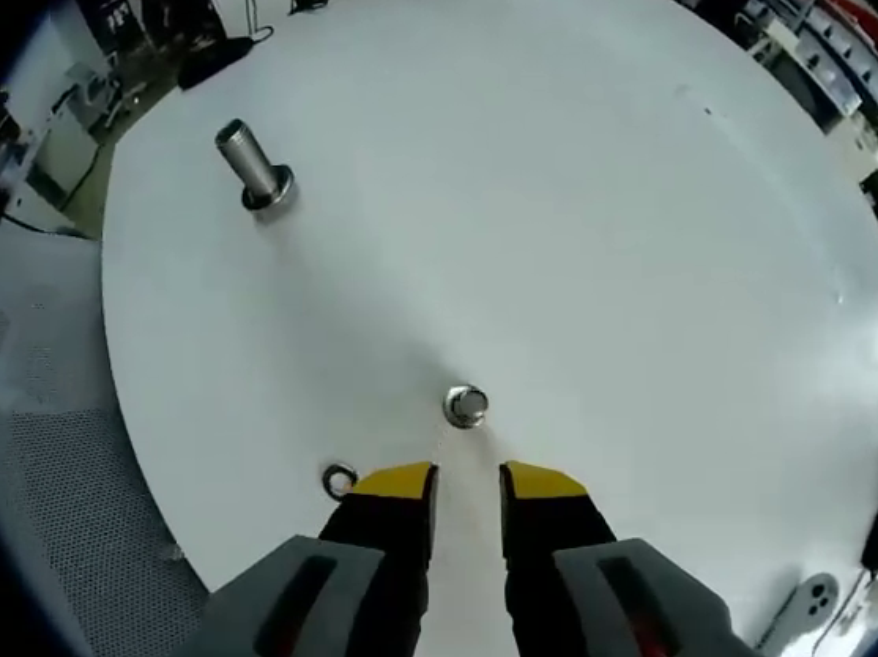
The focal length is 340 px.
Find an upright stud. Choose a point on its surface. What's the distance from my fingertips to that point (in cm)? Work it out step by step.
Where the fingertips would meet: at (479, 454), depth: about 12.8 cm
Upright stud: at (467, 407), depth: about 14.5 cm
Forward = object depth - fingertip depth = 14.5 - 12.8 = 1.7 cm
Right of the fingertips: about -0.4 cm
Down from the fingertips: about -1.6 cm
Distance = sqrt(forward^2 + right^2 + down^2) = sqrt(1.7^2 + (-0.4)^2 + (-1.6)^2) = 2.4 cm
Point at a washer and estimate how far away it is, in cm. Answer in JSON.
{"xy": [339, 479], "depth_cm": 13.7}
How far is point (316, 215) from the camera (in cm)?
17.5
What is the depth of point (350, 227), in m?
0.173
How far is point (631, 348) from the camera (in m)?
0.156
